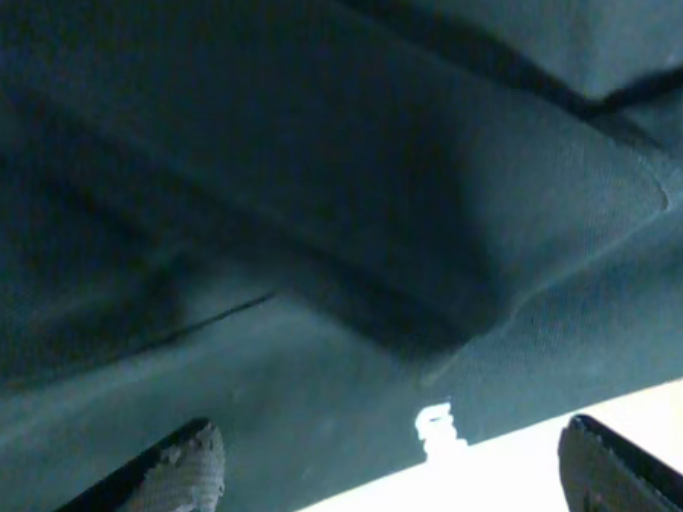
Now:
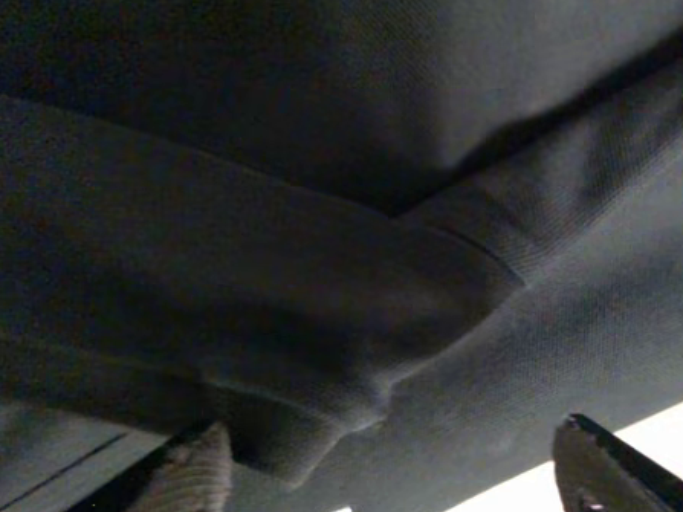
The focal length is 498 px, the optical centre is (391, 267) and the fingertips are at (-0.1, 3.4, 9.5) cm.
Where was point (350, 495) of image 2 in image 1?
[454, 395]
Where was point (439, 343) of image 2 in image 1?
[569, 259]
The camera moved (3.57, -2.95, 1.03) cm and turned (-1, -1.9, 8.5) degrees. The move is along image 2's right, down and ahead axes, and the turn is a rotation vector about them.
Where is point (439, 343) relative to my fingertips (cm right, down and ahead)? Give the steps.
Match in image 1: (569, 259)
Lens distortion: small
With the camera's turn undone = (569, 259) rotated by (1, 1.9, -8.5) degrees = (584, 222)
Shift in x = 584 - 439 = 145 px
Pixels from centre = 584 - 391 = 193 px
Depth = (focal length * move right - pixels from centre * move ahead) / shift = (498 * 3.57 - 193 * 1.03) / 145 = (1777.86 - 198.79) / 145 = 1579.07 / 145 = 10.9 cm
Right of the camera = (x - centre x) * depth / focal length = (439 - 391) * 10.9 / 498 = 1.1 cm
Down from the camera = (y - centre y) * depth / focal length = (343 - 267) * 10.9 / 498 = 1.7 cm
Offset = (right, down, depth) - fingertips = (1.1, 1.7, 10.9) - (-0.1, 3.4, 9.5) = (1.2, -1.7, 1.4) cm
If I closed now, would that point be between the fingertips? no
